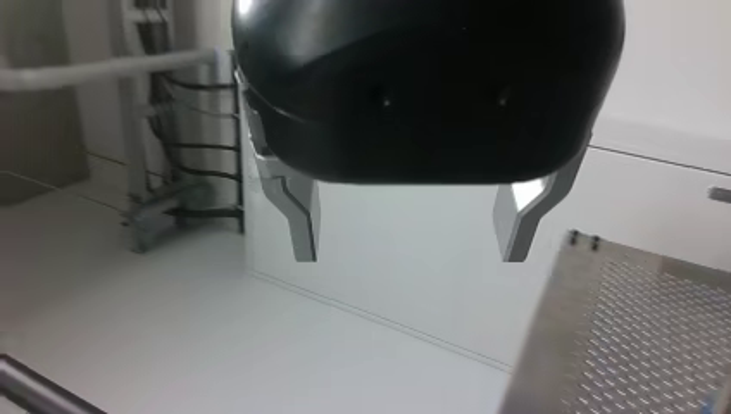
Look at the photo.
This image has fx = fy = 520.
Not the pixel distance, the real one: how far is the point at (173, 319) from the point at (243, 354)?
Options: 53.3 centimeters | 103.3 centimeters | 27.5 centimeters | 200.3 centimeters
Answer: 27.5 centimeters
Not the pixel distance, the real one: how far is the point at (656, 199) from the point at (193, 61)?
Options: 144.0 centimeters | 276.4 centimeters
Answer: 144.0 centimeters
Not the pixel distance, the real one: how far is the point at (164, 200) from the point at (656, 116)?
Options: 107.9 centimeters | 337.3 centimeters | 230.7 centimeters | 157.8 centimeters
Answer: 157.8 centimeters
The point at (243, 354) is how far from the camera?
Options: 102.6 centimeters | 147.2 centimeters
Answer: 147.2 centimeters
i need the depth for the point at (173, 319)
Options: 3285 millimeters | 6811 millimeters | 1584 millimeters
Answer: 1584 millimeters
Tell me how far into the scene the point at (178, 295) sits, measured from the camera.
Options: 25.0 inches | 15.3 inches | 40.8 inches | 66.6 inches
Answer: 66.6 inches
